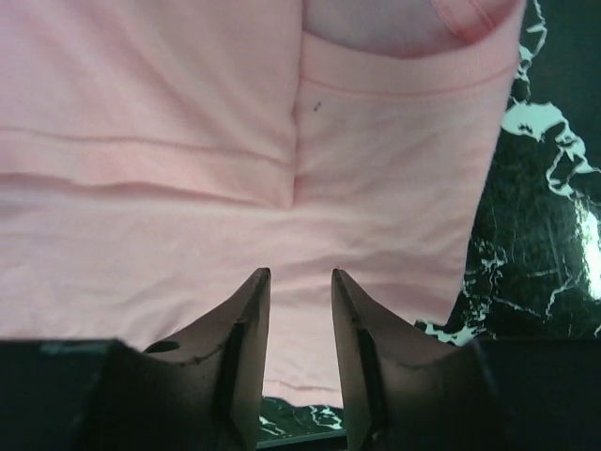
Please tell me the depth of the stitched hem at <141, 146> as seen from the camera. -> 0.169 m
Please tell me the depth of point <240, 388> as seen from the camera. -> 0.084 m
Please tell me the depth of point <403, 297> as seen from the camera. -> 0.215 m
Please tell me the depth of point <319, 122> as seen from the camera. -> 0.158 m
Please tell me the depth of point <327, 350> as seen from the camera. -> 0.260 m
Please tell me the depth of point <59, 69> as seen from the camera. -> 0.150 m
